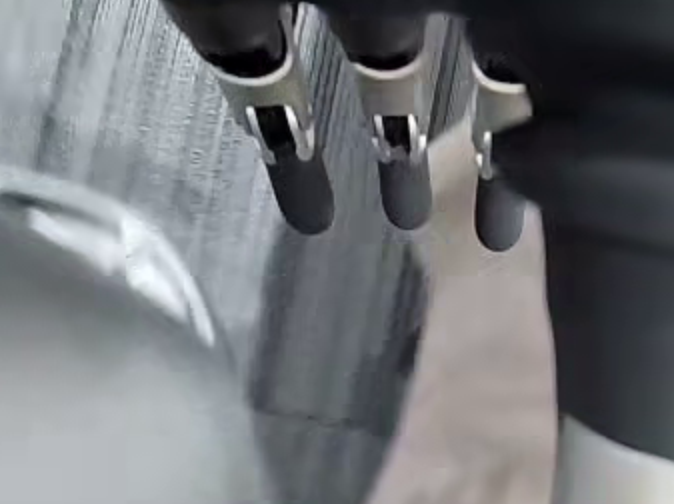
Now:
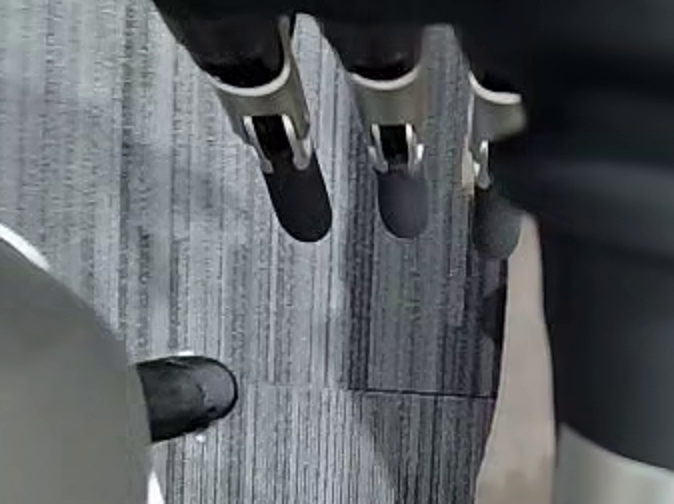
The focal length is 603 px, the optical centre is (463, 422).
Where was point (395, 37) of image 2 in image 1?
on the gripper
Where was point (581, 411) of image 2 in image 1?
on the gripper
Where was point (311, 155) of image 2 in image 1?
on the gripper
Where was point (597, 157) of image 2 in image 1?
on the gripper
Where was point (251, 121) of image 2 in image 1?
on the gripper
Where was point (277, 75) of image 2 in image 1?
on the gripper
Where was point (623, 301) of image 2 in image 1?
on the gripper
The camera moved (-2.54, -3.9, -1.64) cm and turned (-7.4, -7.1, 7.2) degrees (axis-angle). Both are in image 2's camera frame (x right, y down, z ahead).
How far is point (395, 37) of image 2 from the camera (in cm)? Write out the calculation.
Same point in image 1: it moves with the camera, so can't triangulate
Estimated depth ≈ 12.6 cm
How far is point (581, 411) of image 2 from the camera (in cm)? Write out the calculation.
Same point in image 1: it moves with the camera, so can't triangulate
Estimated depth ≈ 6.4 cm
